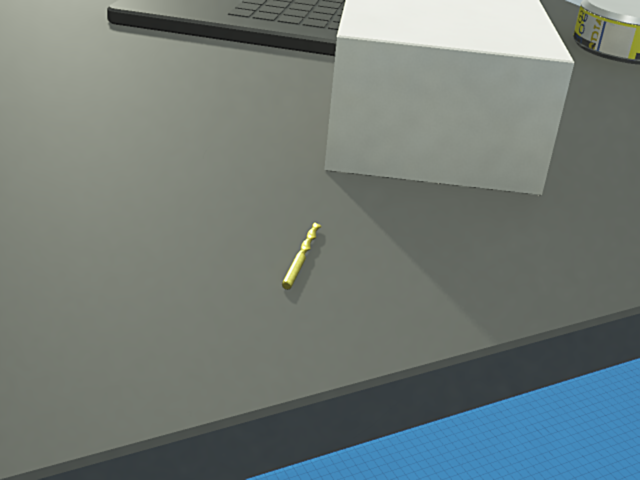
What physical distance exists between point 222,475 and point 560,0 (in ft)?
2.186

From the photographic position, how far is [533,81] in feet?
1.297

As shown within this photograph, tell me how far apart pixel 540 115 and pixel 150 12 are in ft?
1.066

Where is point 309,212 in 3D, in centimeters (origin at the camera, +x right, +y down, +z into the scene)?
(-0.5, -1.3, 38.8)

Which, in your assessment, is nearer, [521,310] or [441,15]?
[521,310]

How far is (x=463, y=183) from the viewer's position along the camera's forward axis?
425 mm

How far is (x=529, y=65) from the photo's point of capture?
392mm

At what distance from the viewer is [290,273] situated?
0.334 m

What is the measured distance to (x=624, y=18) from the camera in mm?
626

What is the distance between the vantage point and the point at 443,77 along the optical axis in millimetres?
398

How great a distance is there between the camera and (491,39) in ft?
1.341

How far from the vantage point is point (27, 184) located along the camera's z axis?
389 mm

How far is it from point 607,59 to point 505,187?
27.9 centimetres

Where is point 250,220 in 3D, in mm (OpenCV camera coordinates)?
(-31, -9, 377)

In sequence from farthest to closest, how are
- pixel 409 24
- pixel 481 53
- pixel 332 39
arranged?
1. pixel 332 39
2. pixel 409 24
3. pixel 481 53

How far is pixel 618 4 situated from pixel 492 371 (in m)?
0.446

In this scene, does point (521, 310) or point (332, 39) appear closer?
point (521, 310)
